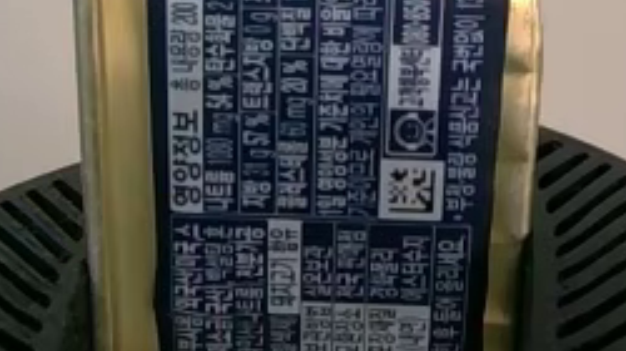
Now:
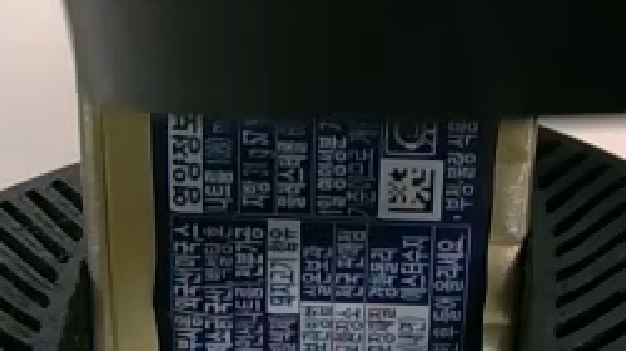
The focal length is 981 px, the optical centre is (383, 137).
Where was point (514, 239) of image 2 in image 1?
moved
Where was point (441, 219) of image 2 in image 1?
moved
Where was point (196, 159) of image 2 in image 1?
moved
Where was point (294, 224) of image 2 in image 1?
moved
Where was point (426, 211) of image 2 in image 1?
moved
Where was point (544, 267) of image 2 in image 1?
on the gripper
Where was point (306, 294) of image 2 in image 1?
moved
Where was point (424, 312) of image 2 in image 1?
moved
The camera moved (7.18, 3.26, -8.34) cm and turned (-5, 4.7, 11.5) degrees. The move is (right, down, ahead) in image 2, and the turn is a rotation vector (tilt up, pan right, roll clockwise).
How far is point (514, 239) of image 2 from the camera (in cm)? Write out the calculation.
Same point in image 1: it moved, so can't triangulate
Depth by eye ≈ 10.6 cm
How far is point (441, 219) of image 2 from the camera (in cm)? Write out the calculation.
Same point in image 1: it moved, so can't triangulate
Depth by eye ≈ 10.5 cm
